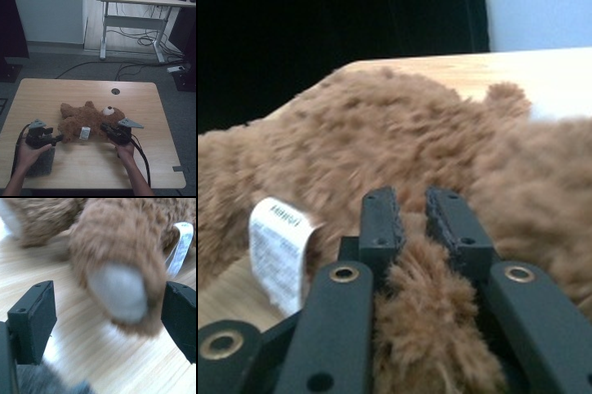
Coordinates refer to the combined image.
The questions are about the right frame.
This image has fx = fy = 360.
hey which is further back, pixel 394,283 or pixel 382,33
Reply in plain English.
My answer is pixel 382,33.
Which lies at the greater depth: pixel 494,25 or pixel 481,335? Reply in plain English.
Pixel 494,25, by depth.
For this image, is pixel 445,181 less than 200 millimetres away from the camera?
yes
